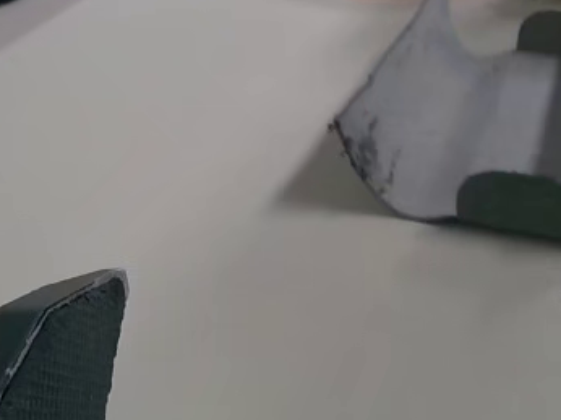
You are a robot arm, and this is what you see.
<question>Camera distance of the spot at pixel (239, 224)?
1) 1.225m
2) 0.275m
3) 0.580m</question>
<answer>2</answer>
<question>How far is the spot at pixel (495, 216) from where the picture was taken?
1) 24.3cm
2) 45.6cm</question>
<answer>1</answer>
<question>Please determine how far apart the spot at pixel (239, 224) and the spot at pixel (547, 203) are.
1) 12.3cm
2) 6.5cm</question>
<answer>1</answer>
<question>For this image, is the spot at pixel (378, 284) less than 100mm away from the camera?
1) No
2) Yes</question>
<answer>1</answer>
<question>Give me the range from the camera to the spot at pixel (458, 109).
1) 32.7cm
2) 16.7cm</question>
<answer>1</answer>
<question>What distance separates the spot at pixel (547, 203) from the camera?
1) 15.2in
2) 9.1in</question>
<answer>2</answer>
